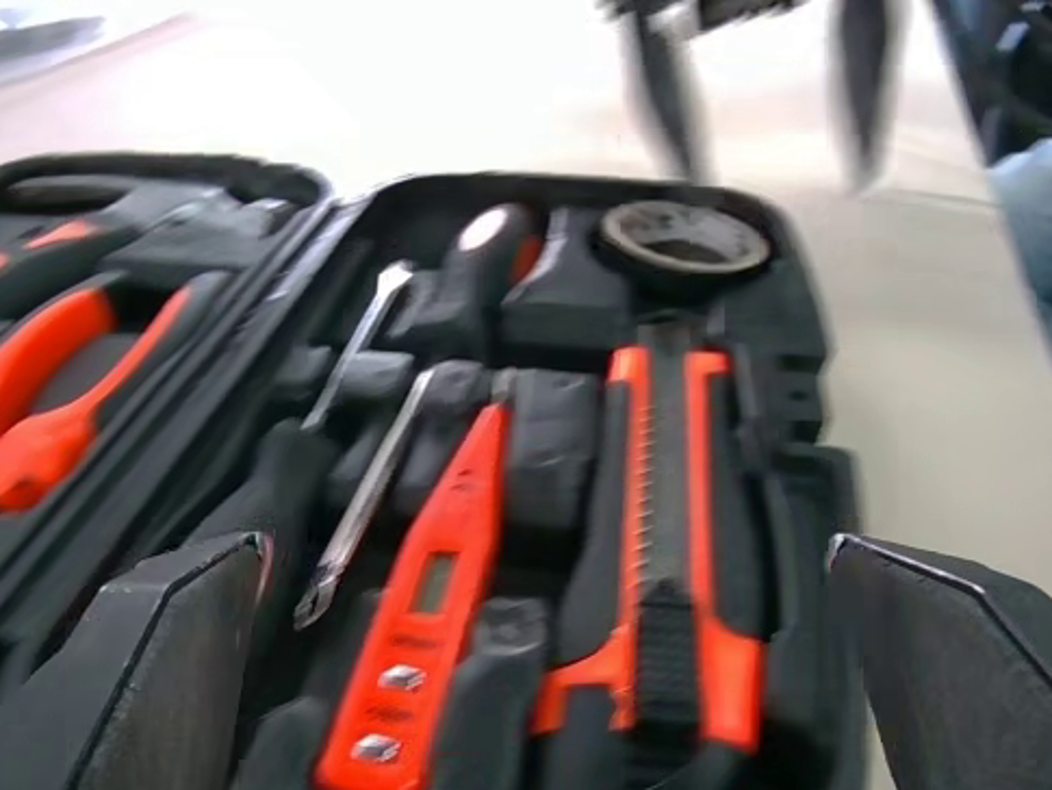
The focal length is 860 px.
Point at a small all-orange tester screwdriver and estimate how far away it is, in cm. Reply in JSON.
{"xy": [374, 767], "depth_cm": 13.5}
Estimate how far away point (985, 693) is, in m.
0.073
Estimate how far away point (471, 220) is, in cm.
28.5
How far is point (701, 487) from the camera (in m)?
0.175
